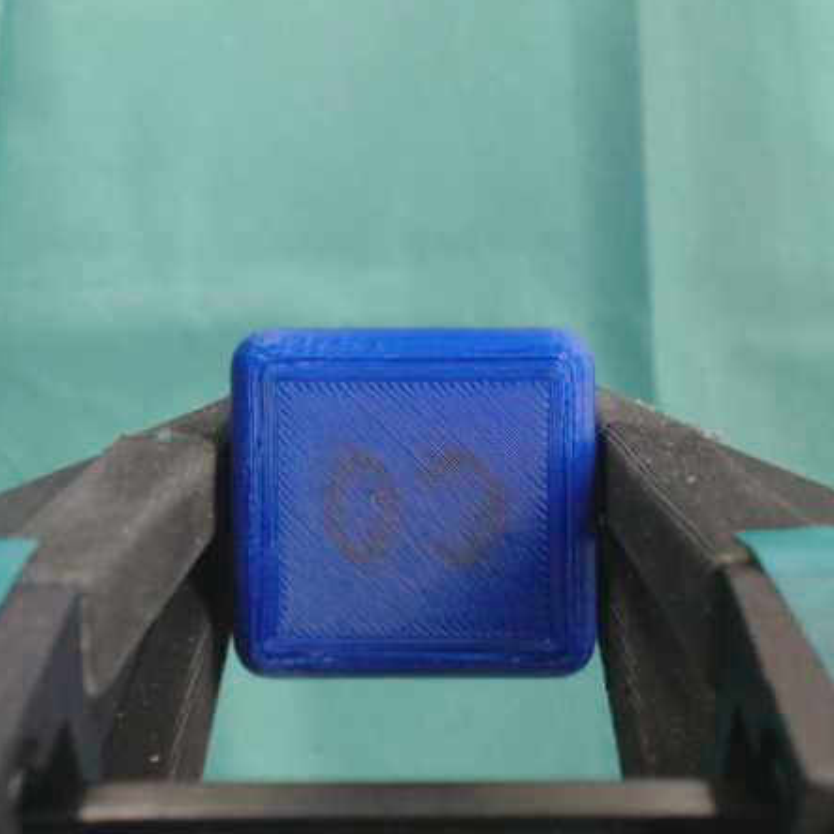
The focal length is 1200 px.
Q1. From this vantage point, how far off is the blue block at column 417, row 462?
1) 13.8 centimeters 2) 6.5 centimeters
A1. 1) 13.8 centimeters

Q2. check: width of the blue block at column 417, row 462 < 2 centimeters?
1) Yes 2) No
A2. 2) No

